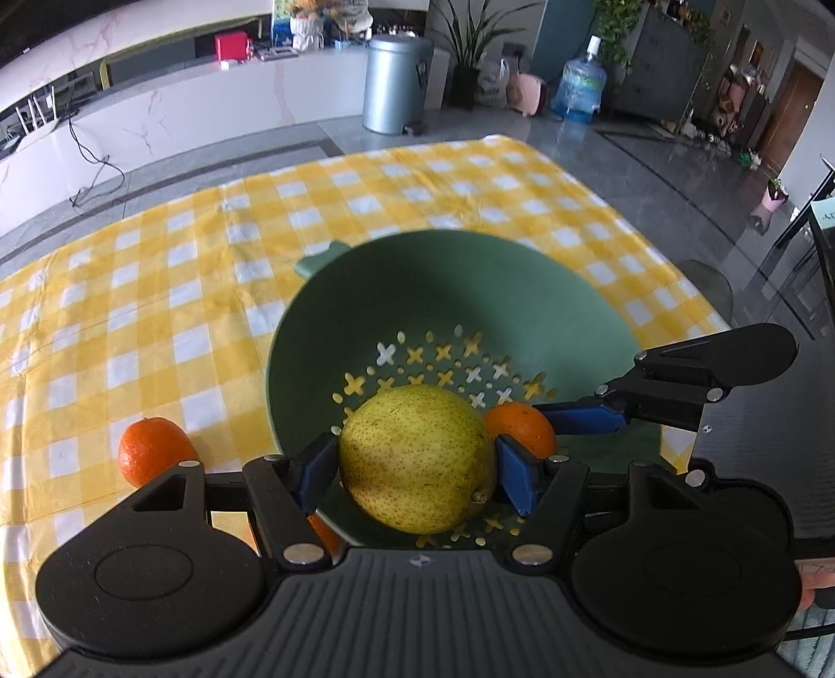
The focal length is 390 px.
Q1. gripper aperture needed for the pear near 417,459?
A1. 0.055 m

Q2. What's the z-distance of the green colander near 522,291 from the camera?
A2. 0.246 m

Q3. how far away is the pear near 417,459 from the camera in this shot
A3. 0.122 m

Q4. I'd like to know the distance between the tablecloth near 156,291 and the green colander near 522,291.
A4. 0.292 m

